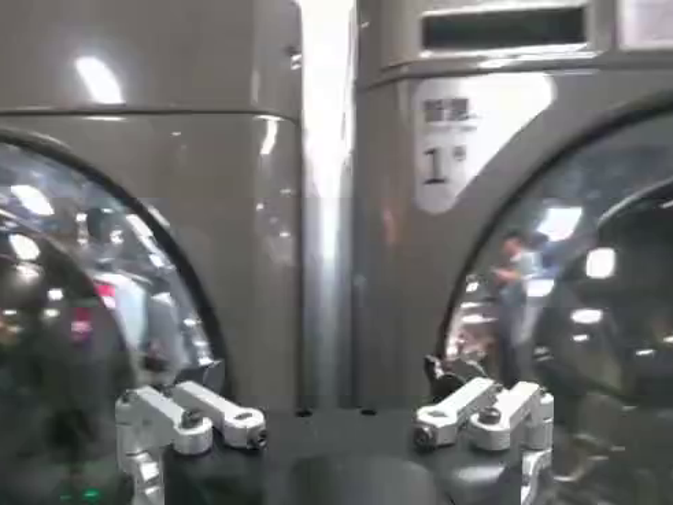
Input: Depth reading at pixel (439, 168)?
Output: The camera is separated from pixel (439, 168) by 0.401 metres.
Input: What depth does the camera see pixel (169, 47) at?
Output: Seen from the camera, pixel (169, 47) lies at a depth of 0.436 metres.
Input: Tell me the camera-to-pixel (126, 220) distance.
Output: The range from the camera to pixel (126, 220) is 0.412 metres.
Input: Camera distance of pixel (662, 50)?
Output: Pixel (662, 50) appears at a camera distance of 0.376 metres.
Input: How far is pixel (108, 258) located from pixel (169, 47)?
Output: In the real scene, pixel (108, 258) and pixel (169, 47) are separated by 0.213 metres, point to point.
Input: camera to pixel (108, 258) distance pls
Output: Measured from the camera, pixel (108, 258) is 0.398 metres away.
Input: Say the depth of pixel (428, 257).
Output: The distance from the camera to pixel (428, 257) is 0.400 metres.
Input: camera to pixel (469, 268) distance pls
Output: Pixel (469, 268) has a depth from the camera of 0.390 metres.
